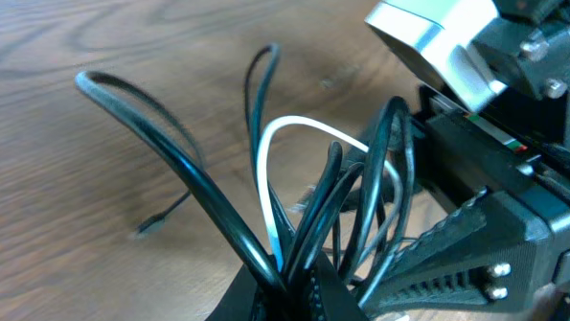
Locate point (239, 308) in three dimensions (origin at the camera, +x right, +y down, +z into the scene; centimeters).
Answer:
(-0.9, 2.9, 6.2)

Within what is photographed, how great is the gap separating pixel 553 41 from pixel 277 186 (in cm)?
30.6

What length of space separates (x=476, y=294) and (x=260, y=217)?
0.252 metres

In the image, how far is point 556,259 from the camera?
0.107m

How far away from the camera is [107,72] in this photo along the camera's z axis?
0.377 metres

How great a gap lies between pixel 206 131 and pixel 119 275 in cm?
17.8

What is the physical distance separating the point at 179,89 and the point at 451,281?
0.363m

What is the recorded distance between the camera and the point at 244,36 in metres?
0.455

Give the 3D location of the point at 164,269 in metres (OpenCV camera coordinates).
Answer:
(-0.119, 0.108, 0.309)

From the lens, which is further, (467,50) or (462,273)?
(462,273)

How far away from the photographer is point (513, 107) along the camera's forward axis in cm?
13.2

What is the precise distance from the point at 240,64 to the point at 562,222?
0.398m

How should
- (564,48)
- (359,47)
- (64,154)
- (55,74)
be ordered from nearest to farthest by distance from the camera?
(564,48) → (64,154) → (55,74) → (359,47)

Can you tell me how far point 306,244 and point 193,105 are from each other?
0.340 m

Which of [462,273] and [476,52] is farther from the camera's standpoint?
[462,273]

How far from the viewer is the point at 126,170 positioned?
337 millimetres

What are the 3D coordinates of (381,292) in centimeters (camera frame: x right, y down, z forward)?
(3.9, 5.4, 12.6)

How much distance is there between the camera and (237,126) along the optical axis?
393mm

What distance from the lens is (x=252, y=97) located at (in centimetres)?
41.4

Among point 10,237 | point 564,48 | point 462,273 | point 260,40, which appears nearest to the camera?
point 564,48

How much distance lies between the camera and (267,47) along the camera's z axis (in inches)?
17.65

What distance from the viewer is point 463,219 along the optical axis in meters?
0.120

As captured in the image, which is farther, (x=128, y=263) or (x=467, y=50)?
(x=128, y=263)
